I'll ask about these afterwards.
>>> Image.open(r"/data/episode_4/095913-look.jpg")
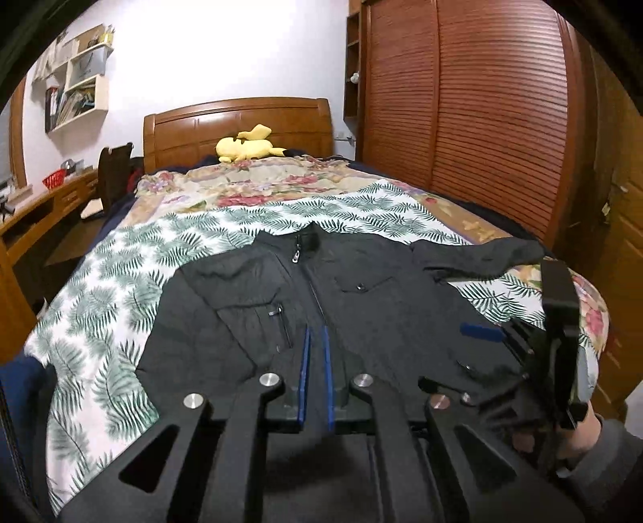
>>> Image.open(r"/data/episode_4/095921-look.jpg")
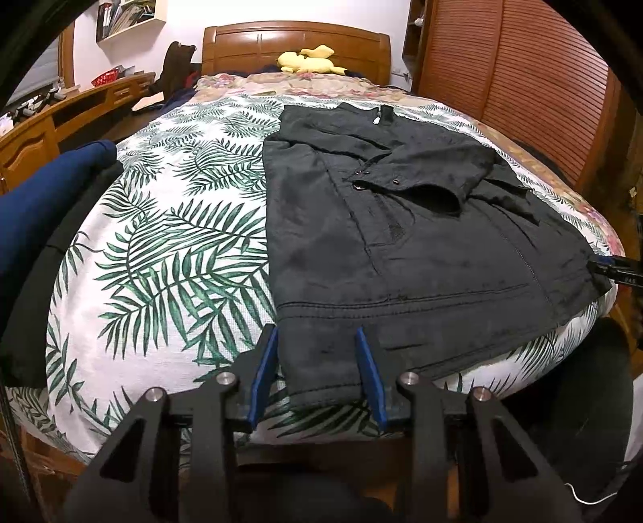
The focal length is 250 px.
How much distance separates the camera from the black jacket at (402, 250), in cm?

16.9 cm

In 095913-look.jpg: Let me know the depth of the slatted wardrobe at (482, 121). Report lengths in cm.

69.8 cm

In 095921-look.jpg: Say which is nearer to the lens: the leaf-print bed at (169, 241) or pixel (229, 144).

the leaf-print bed at (169, 241)

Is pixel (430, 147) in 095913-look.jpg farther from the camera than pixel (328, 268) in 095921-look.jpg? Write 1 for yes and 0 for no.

1

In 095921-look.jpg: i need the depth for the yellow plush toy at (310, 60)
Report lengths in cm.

124.7 cm

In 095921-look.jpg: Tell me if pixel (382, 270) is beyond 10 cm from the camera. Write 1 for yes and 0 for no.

1

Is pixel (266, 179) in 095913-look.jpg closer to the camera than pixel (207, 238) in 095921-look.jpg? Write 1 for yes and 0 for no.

0

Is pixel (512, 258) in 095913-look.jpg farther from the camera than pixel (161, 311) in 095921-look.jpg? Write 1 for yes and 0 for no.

1

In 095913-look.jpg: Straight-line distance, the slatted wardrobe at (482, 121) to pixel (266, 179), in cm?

112.4 cm

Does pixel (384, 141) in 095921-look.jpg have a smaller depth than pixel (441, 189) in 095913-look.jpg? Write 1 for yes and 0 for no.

1

